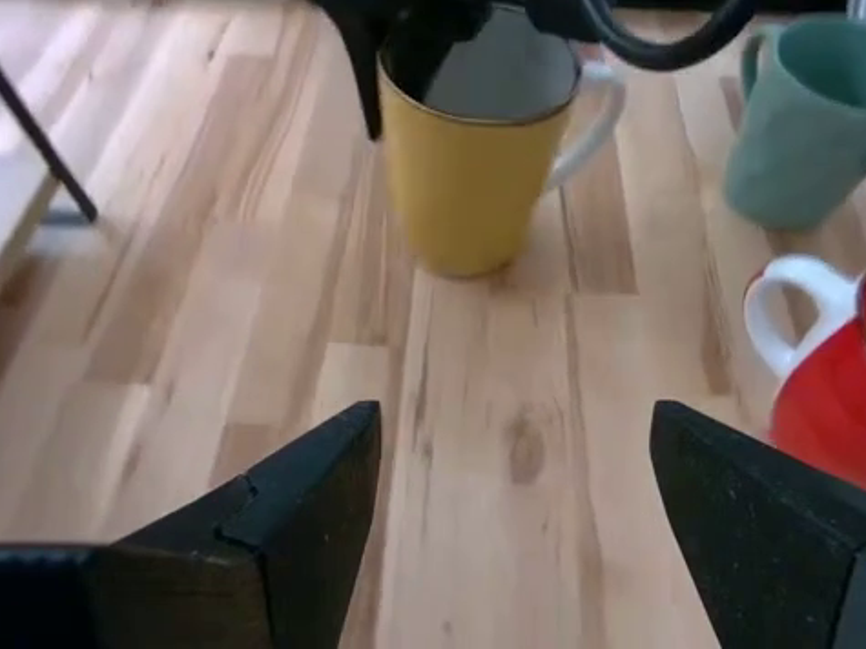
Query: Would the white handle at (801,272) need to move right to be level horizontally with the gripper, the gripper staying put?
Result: No.
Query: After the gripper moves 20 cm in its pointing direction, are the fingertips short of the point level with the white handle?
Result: No.
